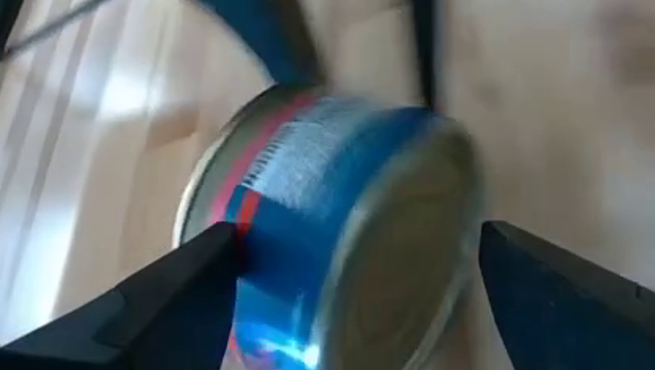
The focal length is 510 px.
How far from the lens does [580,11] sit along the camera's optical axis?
177 millimetres

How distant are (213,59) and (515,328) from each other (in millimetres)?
229

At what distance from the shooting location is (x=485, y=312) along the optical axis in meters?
0.16

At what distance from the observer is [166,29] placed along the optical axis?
317 mm

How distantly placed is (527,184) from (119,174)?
0.21m

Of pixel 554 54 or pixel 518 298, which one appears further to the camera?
pixel 554 54

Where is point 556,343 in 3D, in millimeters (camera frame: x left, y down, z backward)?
(-36, 25, -81)

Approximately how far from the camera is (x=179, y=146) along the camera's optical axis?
263 millimetres

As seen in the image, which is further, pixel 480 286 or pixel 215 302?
pixel 480 286

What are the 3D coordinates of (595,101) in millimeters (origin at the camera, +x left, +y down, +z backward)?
(-86, -27, -163)

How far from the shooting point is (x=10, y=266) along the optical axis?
302 millimetres

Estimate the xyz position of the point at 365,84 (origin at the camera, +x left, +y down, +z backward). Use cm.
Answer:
(-1.6, -4.2, -21.4)

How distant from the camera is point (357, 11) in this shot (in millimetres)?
234

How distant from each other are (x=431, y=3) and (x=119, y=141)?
22.4cm

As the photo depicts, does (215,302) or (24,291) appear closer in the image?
(215,302)

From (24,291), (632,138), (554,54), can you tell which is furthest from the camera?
(24,291)

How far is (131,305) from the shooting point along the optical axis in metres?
0.07

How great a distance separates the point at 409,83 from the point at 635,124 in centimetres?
8.1

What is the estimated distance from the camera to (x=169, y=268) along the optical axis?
8.1cm

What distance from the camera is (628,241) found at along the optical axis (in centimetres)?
14.3

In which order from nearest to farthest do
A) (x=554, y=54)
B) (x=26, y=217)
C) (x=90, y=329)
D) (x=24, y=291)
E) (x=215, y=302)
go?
1. (x=90, y=329)
2. (x=215, y=302)
3. (x=554, y=54)
4. (x=24, y=291)
5. (x=26, y=217)

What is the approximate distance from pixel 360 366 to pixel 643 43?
0.439 ft

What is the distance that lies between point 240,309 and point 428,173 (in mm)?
52
